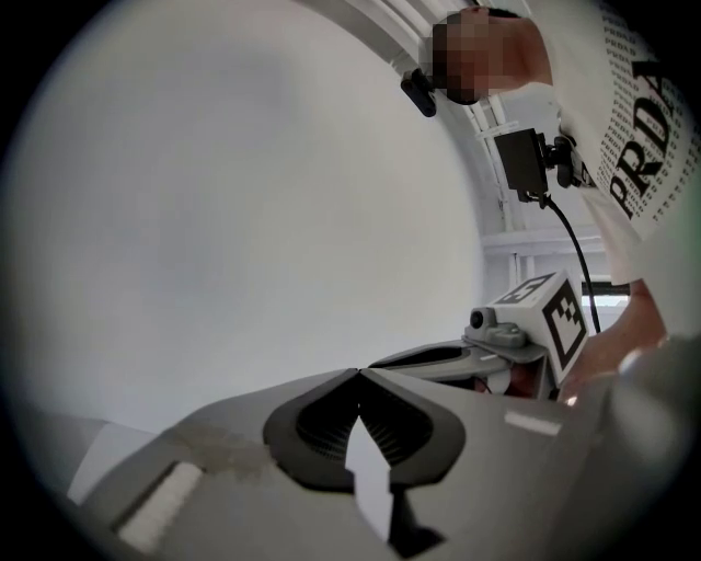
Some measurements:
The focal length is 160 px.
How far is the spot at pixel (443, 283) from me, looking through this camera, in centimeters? Around 73.6 cm.
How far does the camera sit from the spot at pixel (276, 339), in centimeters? Around 28.7 cm.
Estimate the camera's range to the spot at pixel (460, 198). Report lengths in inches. Around 38.8 in.
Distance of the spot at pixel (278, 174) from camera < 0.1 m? No.
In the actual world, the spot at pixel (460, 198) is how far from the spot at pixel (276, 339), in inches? Around 53.2 in.
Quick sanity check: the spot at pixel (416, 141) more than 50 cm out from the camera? Yes.
